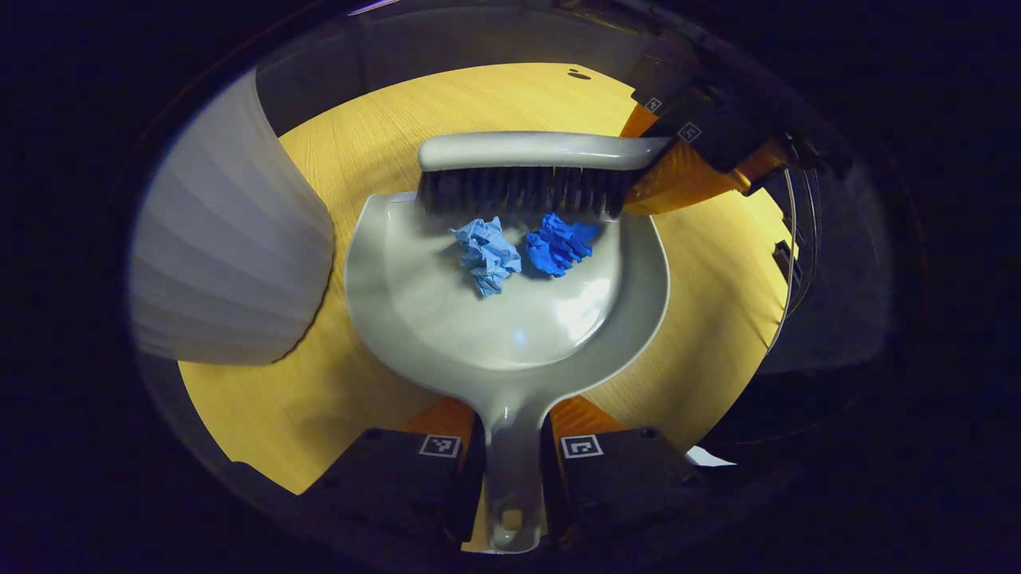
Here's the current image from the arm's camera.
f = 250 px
What does the dark blue paper wad at (x=557, y=243) measure across (centimeters)? Answer: 3.9
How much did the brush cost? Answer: I can't tell the brush's price from a photo.
Distance, the grey dustpan at (x=447, y=319) to the dark blue paper wad at (x=557, y=243) (centimeters)? Answer: 8.1
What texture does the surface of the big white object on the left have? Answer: Curved, slanting ridges.
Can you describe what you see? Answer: Two crumpled blue wads lie in a pale grey dustpan on a round wood-look table, with a dark-bristled brush held by a gripper behind them and a large white ridged container to the left.
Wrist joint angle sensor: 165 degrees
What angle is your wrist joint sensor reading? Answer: My wrist joint sensor reads 165 degrees.
